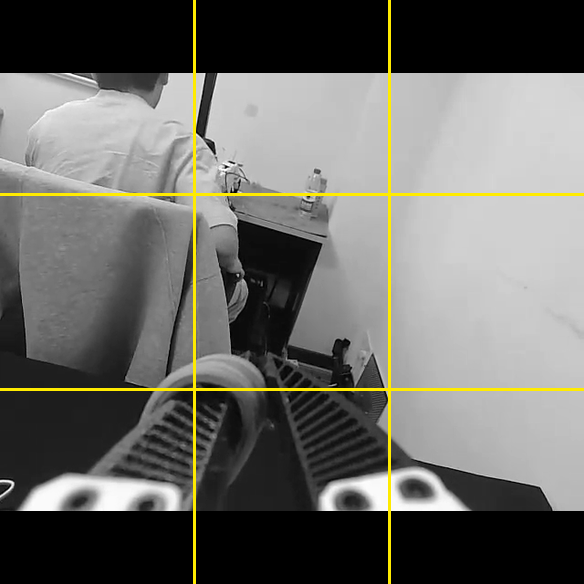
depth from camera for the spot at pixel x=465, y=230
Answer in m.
1.10
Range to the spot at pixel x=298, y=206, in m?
1.94
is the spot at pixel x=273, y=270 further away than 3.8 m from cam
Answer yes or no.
no
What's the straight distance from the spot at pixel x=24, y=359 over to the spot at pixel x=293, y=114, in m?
1.58
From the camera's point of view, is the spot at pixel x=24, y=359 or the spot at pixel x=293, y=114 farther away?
spot at pixel x=293, y=114
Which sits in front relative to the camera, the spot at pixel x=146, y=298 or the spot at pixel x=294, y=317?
spot at pixel x=146, y=298
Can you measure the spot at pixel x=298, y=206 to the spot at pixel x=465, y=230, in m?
0.96
